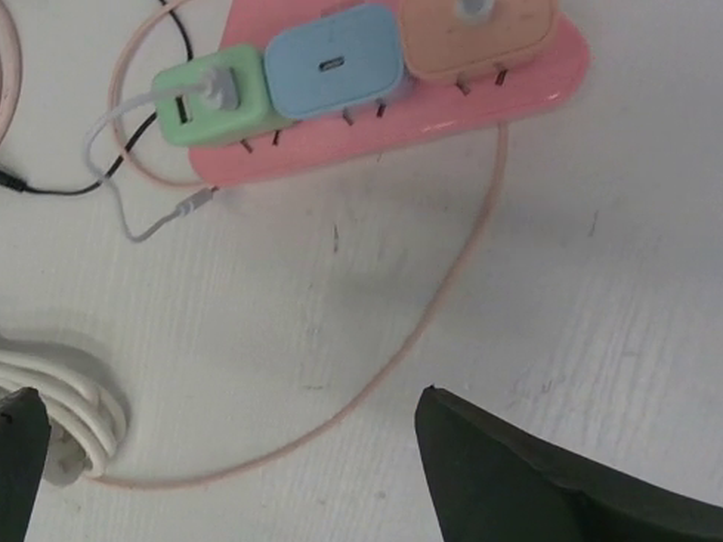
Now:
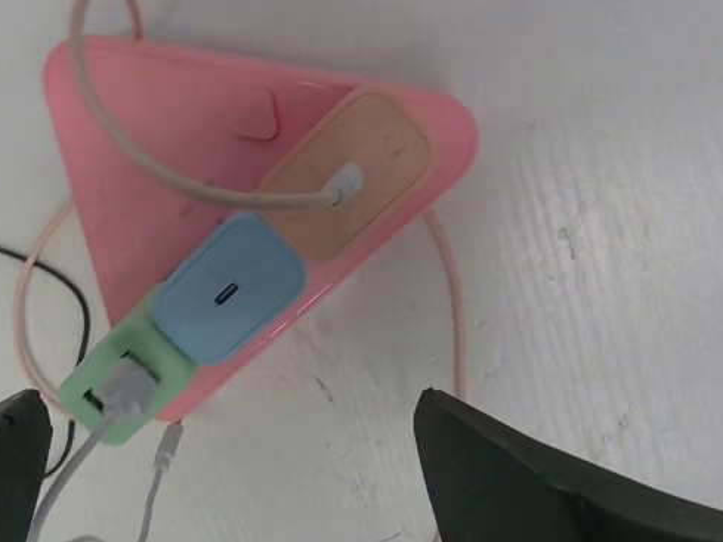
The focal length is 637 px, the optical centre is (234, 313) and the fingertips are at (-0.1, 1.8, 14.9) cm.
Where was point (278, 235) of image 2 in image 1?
[398, 32]
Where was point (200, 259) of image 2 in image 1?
[329, 23]
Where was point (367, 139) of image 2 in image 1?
out of view
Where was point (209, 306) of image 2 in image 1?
[312, 67]
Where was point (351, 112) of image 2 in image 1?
out of view
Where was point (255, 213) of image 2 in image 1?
[392, 6]
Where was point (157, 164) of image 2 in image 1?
out of view
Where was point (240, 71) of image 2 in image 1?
out of view
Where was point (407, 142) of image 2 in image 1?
[538, 12]
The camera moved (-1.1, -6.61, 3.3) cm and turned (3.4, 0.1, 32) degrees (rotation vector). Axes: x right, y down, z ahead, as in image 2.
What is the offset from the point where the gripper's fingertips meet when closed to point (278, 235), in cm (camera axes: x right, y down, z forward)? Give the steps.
Same point in image 1: (398, 32)
Lens distortion: small
Corrected for the turn = (398, 32) rotated by (-3.4, -0.1, -32) degrees = (233, 32)
Parallax in y = 32 - 235 = -203 px
Pixels from centre = 32 - 313 = -281 px
Depth = (focal length * move down - pixels from centre * move ahead) / parallax = (637 * (-6.61) - (-281) * 3.3) / (-203) = (-4210.57 - (-927.3)) / (-203) = -3283.27 / (-203) = 16.2 cm
Right of the camera = (x - centre x) * depth / focal length = (278 - 234) * 16.2 / 637 = 1.1 cm
Down from the camera = (y - centre y) * depth / focal length = (235 - 313) * 16.2 / 637 = -2.0 cm
From the fingertips = (right, down, depth) - fingertips = (1.1, -2.0, 16.2) - (-0.1, 1.8, 14.9) = (1.2, -3.8, 1.3) cm
If I closed now, would that point be between the fingertips? no
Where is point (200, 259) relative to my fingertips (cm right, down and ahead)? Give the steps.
Same point in image 1: (329, 23)
Lens distortion: small
Corrected for the turn = (329, 23) rotated by (-3.4, -0.1, -32) degrees = (172, 60)
Parallax in y = 60 - 259 = -199 px
Pixels from centre = 60 - 313 = -253 px
Depth = (focal length * move down - pixels from centre * move ahead) / parallax = (637 * (-6.61) - (-253) * 3.3) / (-199) = (-4210.57 - (-834.9)) / (-199) = -3375.67 / (-199) = 17.0 cm
Right of the camera = (x - centre x) * depth / focal length = (200 - 234) * 17.0 / 637 = -0.9 cm
Down from the camera = (y - centre y) * depth / focal length = (259 - 313) * 17.0 / 637 = -1.4 cm
From the fingertips = (right, down, depth) - fingertips = (-0.9, -1.4, 17.0) - (-0.1, 1.8, 14.9) = (-0.8, -3.2, 2.1) cm
If I closed now, would that point be between the fingertips? no
